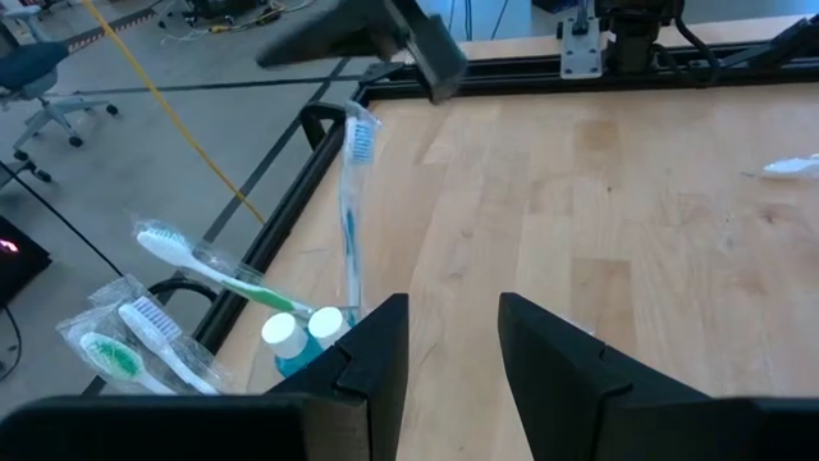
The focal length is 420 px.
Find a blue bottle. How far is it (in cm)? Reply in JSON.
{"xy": [286, 337], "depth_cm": 24.9}
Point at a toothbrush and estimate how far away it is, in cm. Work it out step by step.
Position in the image: (115, 359)
Opposite edges: (79, 341), (161, 382)
Size in pixels = sqrt((161 - 79)^2 + (382 - 341)^2) = 92 px
Actual size ≈ 4.2 cm
Depth = focal length * actual size / size in pixels = 420 * 4.2 / 92 = 19.2 cm
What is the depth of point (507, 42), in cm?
66.7
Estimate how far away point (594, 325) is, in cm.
32.0
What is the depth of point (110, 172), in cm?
240.0
